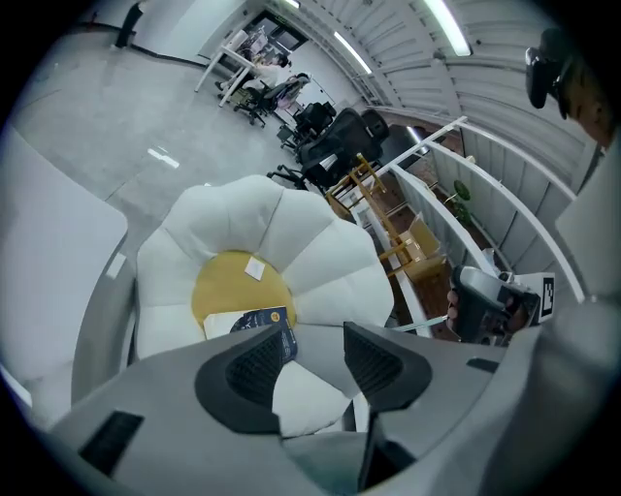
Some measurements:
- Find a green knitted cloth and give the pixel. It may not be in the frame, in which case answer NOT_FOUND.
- NOT_FOUND
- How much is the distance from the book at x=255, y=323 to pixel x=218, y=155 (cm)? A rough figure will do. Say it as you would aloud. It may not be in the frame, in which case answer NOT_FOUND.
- One hundred thirty-three centimetres
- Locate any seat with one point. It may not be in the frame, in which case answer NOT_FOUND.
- x=320, y=262
